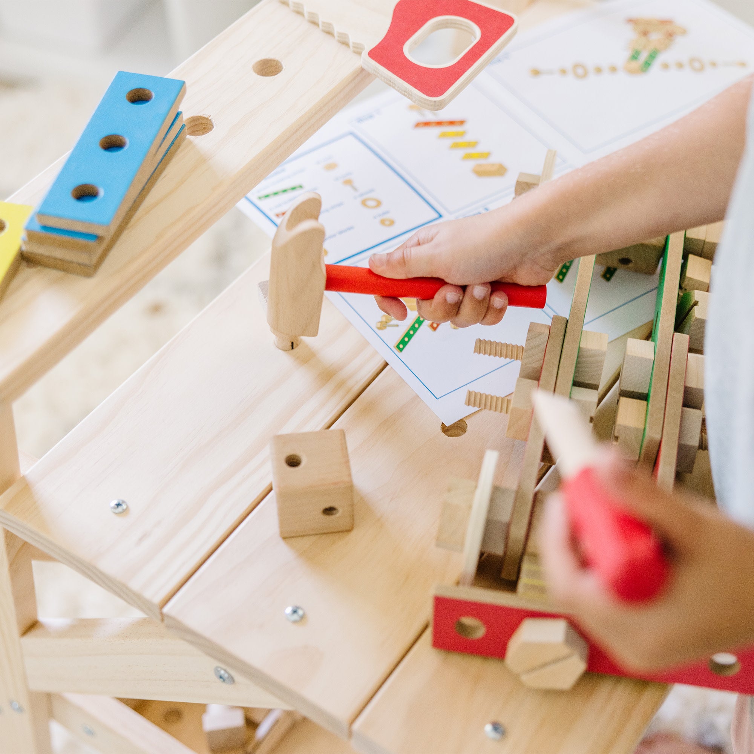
10 cm of clearance, enough for the blue wooden block with holes at (112, 155)? -> yes
In the real world, how wide is the small wooden cube block at (312, 482)? No need to be exact. -> 4 cm
Give me a length estimate for the wooden toy hammer at (318, 277). No need to be exact. -> 17 cm
